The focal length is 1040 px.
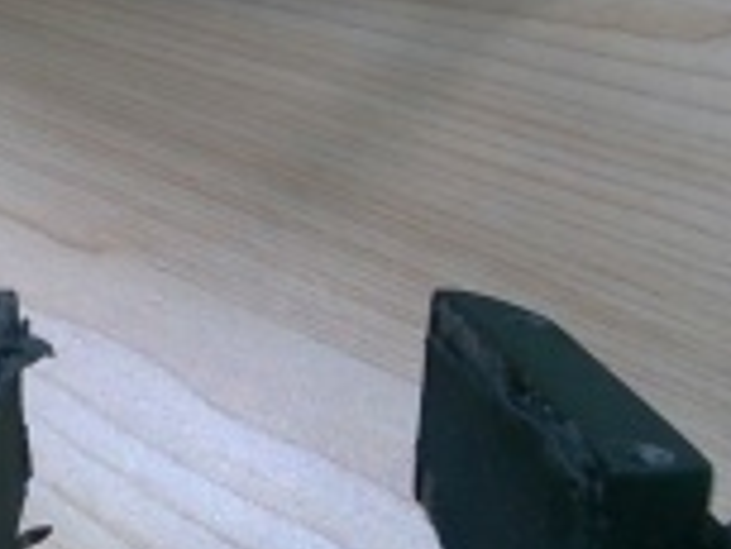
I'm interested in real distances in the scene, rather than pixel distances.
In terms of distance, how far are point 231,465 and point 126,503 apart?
1.9 centimetres

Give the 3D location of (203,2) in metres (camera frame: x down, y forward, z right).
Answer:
(-0.061, 0.233, -0.037)

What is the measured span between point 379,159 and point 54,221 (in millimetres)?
65

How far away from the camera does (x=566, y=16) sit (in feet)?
0.726

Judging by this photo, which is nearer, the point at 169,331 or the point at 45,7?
the point at 169,331

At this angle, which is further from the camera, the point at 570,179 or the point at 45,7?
the point at 45,7

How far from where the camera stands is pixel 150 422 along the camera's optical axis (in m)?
0.178

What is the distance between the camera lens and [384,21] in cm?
22.5

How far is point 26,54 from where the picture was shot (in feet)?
0.754

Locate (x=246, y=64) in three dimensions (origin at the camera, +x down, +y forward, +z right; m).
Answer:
(-0.044, 0.222, -0.026)

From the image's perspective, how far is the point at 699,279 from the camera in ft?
0.614

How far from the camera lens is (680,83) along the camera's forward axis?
0.688ft

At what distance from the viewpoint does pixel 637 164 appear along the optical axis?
20.0cm

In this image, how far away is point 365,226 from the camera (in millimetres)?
198

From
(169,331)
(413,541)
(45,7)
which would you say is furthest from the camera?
(45,7)

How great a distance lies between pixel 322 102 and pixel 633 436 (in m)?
0.147

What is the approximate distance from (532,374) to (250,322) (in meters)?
0.107

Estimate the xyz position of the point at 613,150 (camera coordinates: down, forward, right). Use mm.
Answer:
(-22, 203, 43)

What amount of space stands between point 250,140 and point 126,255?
3.5 centimetres

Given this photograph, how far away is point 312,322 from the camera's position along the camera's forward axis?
0.187 metres

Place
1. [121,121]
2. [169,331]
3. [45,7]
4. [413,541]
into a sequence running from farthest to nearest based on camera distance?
[45,7] > [121,121] > [169,331] > [413,541]

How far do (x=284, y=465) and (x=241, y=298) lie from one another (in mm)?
34

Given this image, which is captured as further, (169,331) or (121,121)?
(121,121)
